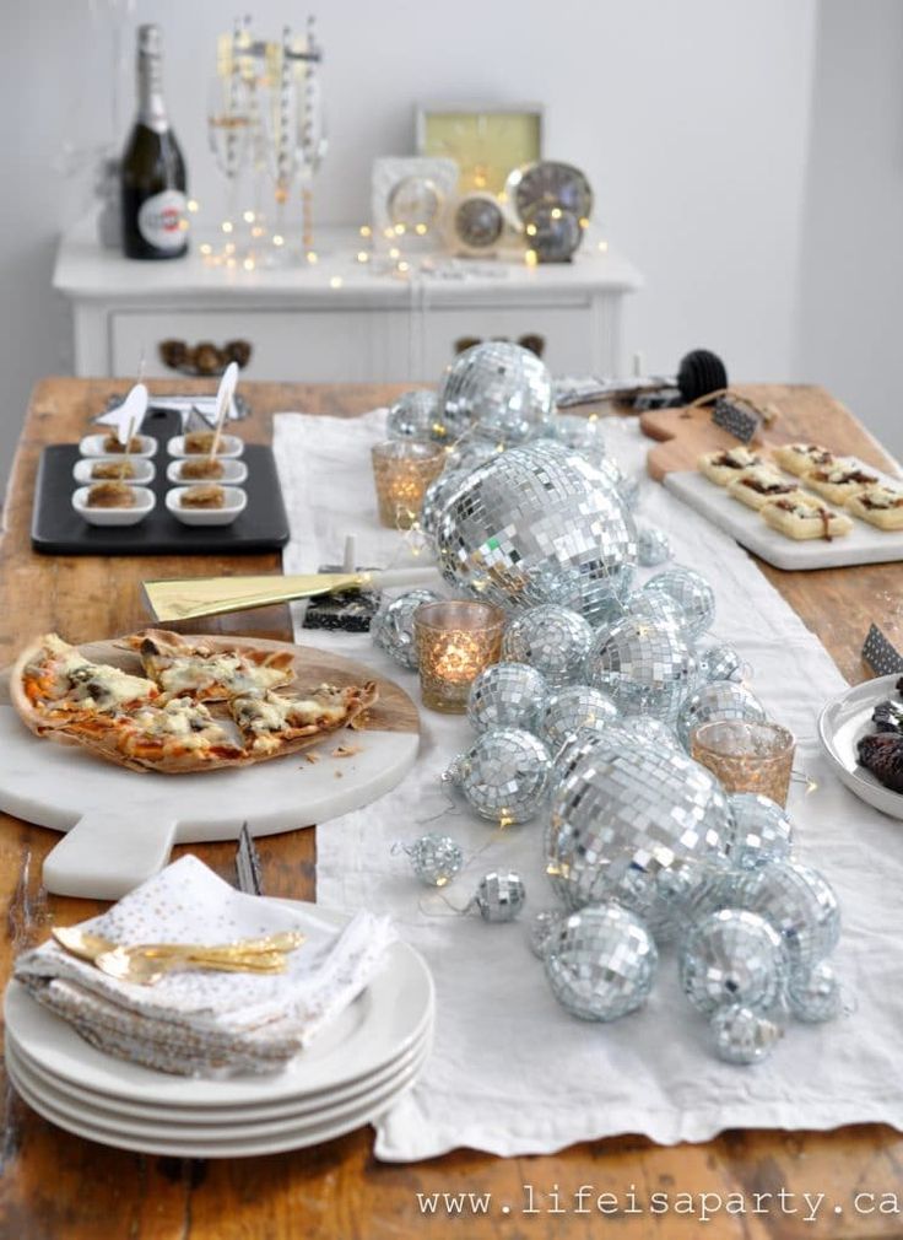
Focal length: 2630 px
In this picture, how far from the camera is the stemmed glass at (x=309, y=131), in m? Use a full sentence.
Seen from the camera, the stemmed glass at (x=309, y=131) lies at a depth of 3.116 m.

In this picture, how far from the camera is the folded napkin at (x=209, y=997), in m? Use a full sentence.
Seen from the camera, the folded napkin at (x=209, y=997) lies at a depth of 1.400 m.

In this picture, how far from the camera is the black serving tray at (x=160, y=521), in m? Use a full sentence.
Seen from the camera, the black serving tray at (x=160, y=521) lies at a depth of 2.088 m.

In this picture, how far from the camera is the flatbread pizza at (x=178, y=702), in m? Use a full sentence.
Seen from the camera, the flatbread pizza at (x=178, y=702) lies at a depth of 1.700 m.

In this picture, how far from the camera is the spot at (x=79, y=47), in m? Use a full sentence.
Seen from the camera, the spot at (x=79, y=47) lies at a depth of 3.191 m.

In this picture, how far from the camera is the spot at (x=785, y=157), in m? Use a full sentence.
Seen from the camera, the spot at (x=785, y=157) lies at a depth of 3.405 m.

